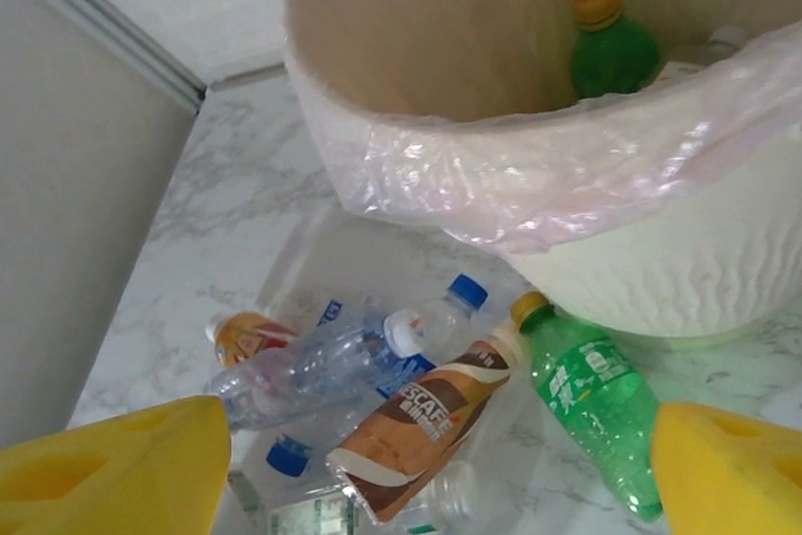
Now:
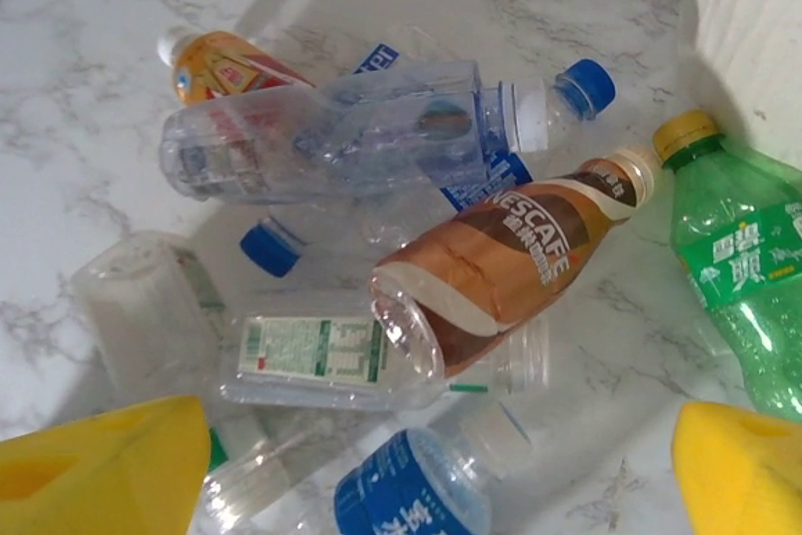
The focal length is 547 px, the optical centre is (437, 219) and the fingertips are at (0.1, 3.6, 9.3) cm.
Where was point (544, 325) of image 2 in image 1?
[464, 471]
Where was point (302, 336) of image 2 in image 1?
[304, 515]
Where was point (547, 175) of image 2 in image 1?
[445, 361]
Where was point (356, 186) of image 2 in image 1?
[326, 400]
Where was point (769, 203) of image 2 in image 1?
[569, 348]
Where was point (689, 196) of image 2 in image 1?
[536, 353]
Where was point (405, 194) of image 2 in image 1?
[365, 395]
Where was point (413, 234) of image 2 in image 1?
[356, 426]
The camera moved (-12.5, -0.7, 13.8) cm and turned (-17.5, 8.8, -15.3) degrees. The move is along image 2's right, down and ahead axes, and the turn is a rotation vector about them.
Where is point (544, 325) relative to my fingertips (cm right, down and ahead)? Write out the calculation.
Match in image 1: (464, 471)
Lens distortion: small
Corrected for the turn = (464, 471) rotated by (17.5, -8.8, 15.3) degrees = (340, 279)
Disparity in x = 340 - 544 = -204 px
Pixels from centre = 340 - 437 = -97 px
Depth = (focal length * move right - pixels from centre * move ahead) / disparity = (547 * (-12.5) - (-97) * 13.8) / (-204) = (-6837.5 - (-1338.6)) / (-204) = -5498.9 / (-204) = 27.0 cm
Right of the camera = (x - centre x) * depth / focal length = (544 - 437) * 27.0 / 547 = 5.3 cm
Down from the camera = (y - centre y) * depth / focal length = (325 - 219) * 27.0 / 547 = 5.2 cm
Offset = (right, down, depth) - fingertips = (5.3, 5.2, 27.0) - (0.1, 3.6, 9.3) = (5.2, 1.6, 17.7) cm
Between the fingers? no
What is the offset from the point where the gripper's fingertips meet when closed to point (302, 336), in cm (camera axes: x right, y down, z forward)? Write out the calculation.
Match in image 1: (304, 515)
Lens distortion: small
Corrected for the turn = (304, 515) rotated by (17.5, -8.8, 15.3) degrees = (179, 284)
Disparity in x = 179 - 302 = -123 px
Pixels from centre = 179 - 437 = -258 px
Depth = (focal length * move right - pixels from centre * move ahead) / disparity = (547 * (-12.5) - (-258) * 13.8) / (-123) = (-6837.5 - (-3560.4)) / (-123) = -3277.1 / (-123) = 26.6 cm
Right of the camera = (x - centre x) * depth / focal length = (302 - 437) * 26.6 / 547 = -6.6 cm
Down from the camera = (y - centre y) * depth / focal length = (336 - 219) * 26.6 / 547 = 5.7 cm
Offset = (right, down, depth) - fingertips = (-6.6, 5.7, 26.6) - (0.1, 3.6, 9.3) = (-6.7, 2.1, 17.3) cm
Between the fingers? no
